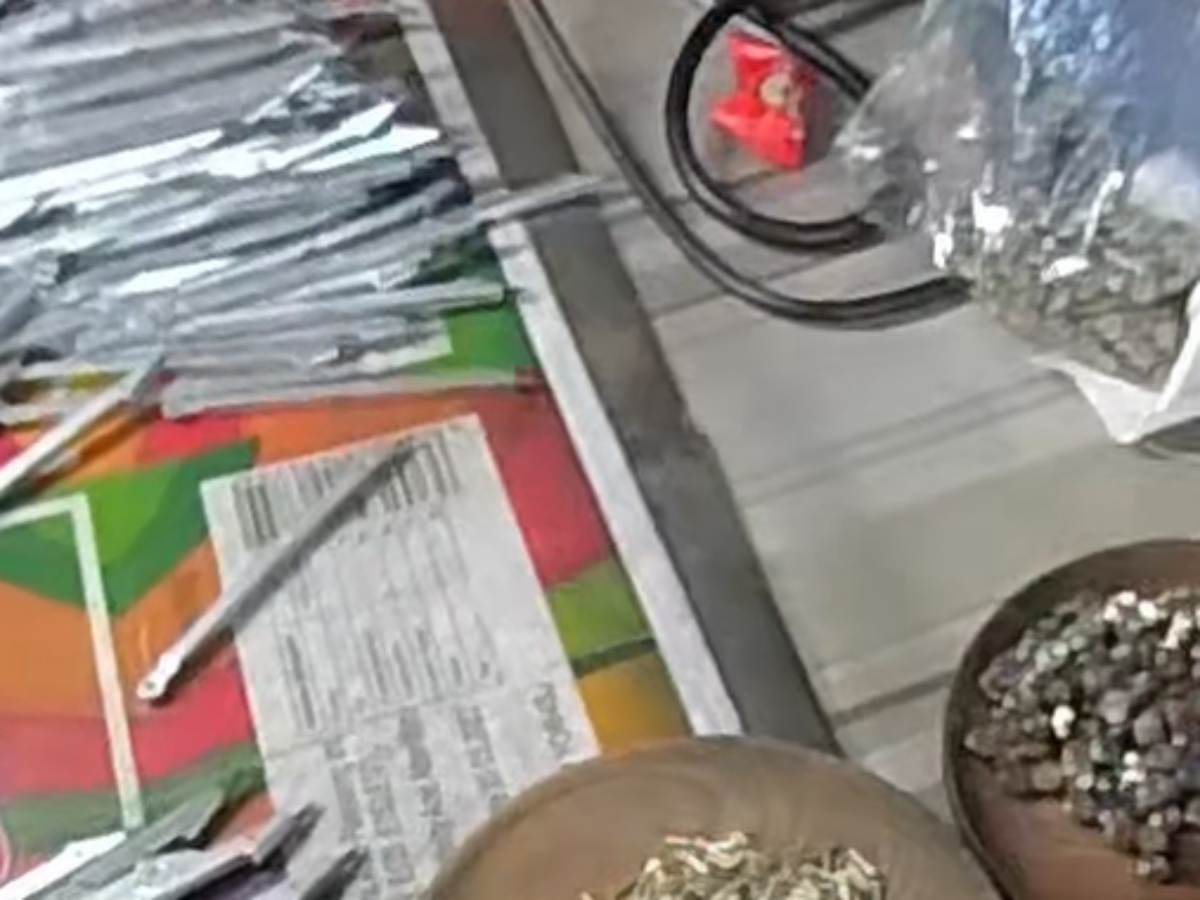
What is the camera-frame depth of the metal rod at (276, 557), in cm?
41.4
